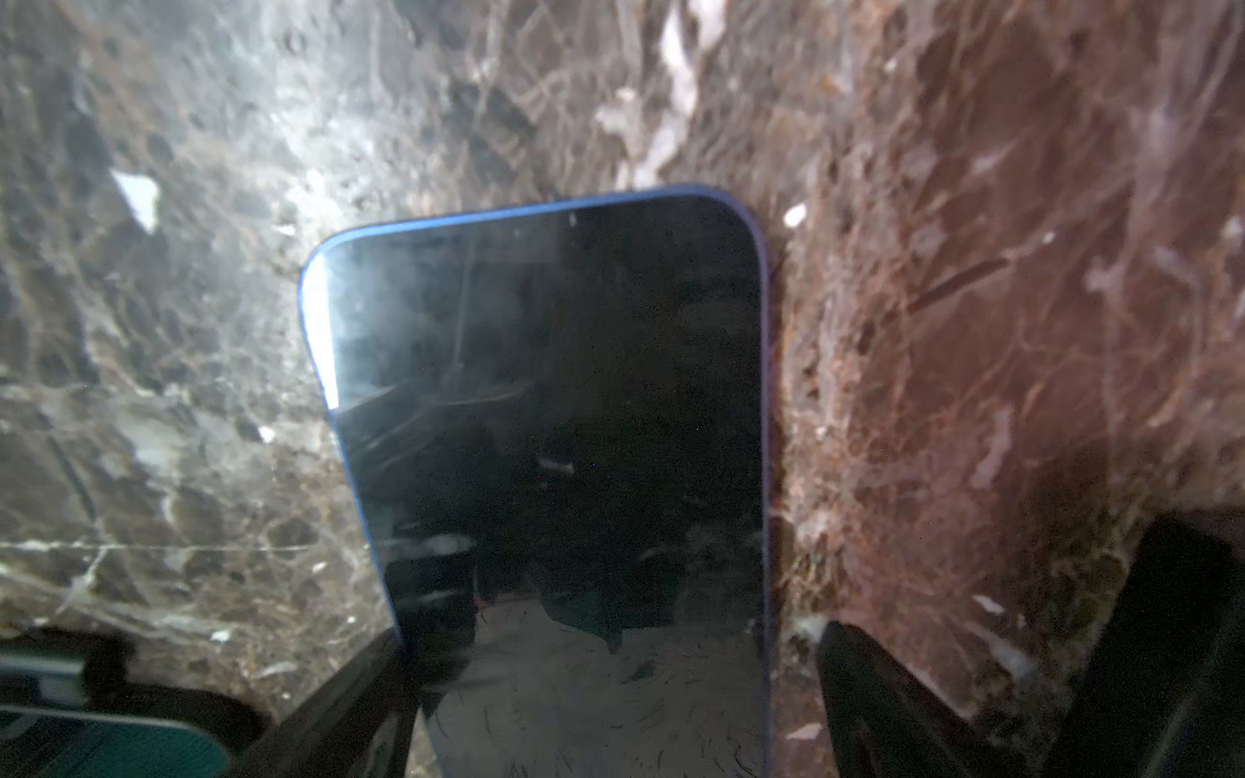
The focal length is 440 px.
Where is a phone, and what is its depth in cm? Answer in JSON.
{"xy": [538, 347], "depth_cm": 6.8}
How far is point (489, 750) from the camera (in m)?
0.095
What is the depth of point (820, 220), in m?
0.069
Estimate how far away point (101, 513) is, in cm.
8.5
